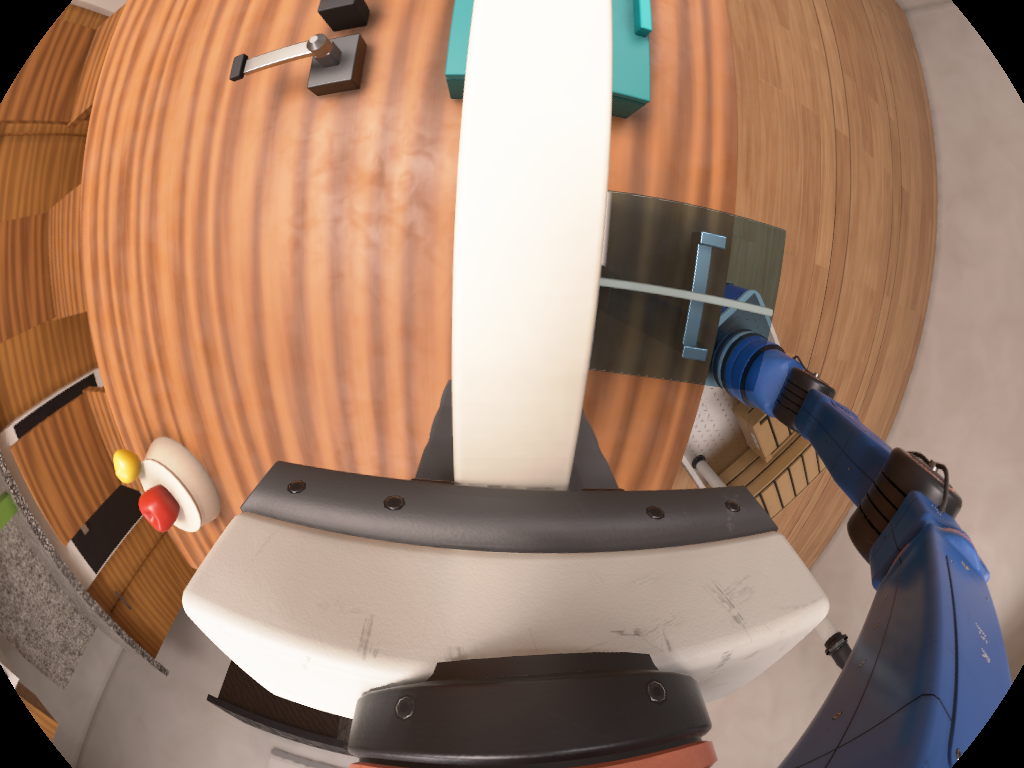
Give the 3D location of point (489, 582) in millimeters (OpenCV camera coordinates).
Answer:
(-4, 34, 53)

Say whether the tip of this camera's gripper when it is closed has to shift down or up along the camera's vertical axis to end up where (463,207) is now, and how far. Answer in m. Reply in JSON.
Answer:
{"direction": "up", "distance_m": 0.025}

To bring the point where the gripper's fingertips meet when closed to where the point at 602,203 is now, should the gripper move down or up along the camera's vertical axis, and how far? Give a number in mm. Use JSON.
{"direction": "up", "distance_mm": 27}

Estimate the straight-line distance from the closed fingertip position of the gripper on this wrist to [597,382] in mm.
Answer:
212

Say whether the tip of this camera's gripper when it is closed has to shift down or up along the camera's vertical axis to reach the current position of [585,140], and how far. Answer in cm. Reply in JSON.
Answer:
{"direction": "up", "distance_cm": 3.8}

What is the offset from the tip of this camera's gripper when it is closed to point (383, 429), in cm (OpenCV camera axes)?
(-15.0, 6.0, 18.9)

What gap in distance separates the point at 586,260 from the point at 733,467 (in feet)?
4.57

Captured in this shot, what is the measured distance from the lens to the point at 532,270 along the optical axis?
0.06m

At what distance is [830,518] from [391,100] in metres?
3.61

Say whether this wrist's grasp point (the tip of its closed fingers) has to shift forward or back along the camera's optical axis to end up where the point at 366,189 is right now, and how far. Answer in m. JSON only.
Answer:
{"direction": "forward", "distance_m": 0.083}

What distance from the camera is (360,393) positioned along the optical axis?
0.38 meters

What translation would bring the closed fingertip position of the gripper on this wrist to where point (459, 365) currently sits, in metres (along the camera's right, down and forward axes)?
(-0.007, 0.003, -0.140)

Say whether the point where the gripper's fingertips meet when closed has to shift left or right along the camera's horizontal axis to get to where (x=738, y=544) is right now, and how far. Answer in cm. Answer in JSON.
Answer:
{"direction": "right", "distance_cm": 5.4}

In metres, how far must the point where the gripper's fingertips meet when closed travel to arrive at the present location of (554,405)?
0.14

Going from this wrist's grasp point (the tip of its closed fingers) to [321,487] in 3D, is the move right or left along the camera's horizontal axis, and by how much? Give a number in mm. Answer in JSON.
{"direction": "left", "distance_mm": 40}

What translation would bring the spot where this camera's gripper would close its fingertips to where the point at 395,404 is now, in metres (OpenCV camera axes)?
(-0.130, 0.030, 0.177)

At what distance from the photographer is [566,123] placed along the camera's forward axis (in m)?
0.05

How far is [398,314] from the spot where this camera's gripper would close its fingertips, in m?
0.19

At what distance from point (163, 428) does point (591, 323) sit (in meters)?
0.66

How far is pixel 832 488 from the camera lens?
1.79m
